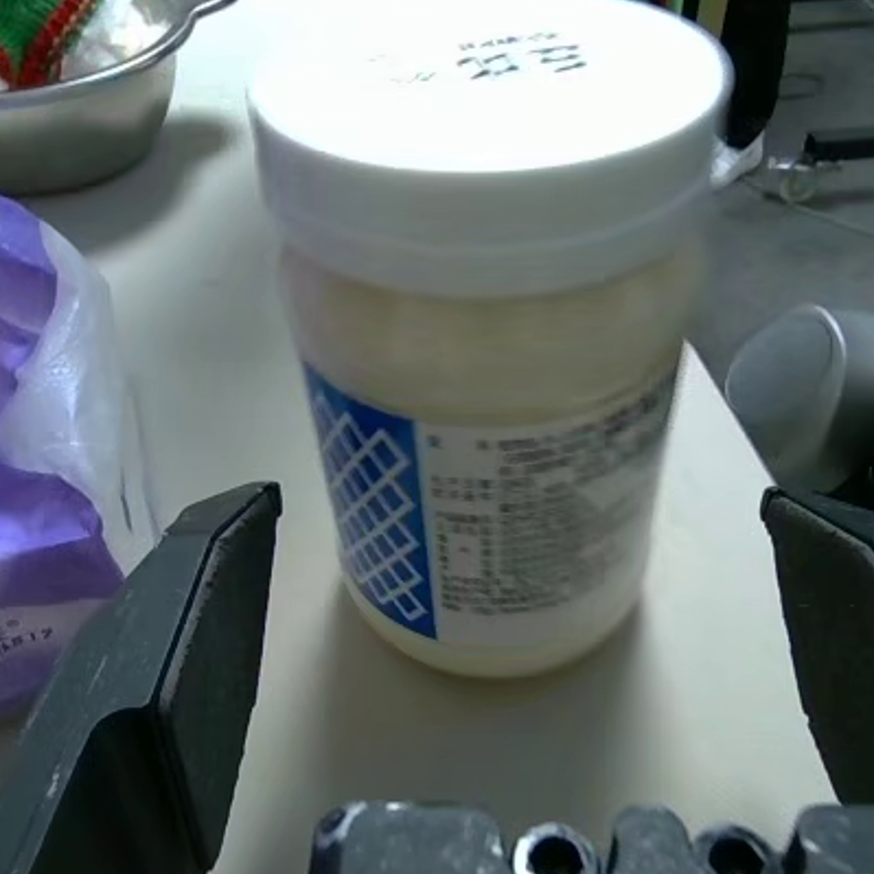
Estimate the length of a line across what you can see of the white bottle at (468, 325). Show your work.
Real size ≈ 5.0 cm
Endpoints: (287, 299), (677, 355)
Size in pixels = √((677 − 287)² + (355 − 299)²) = 394 px
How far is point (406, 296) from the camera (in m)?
0.10
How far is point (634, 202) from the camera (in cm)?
8.9
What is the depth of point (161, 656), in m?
0.07
